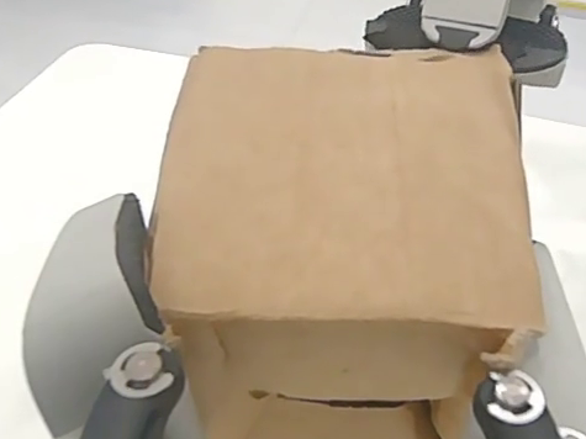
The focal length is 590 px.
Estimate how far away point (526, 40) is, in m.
0.213
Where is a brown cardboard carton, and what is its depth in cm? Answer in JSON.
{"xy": [344, 266], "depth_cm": 9.8}
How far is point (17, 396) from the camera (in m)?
0.291
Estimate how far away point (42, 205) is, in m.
0.402
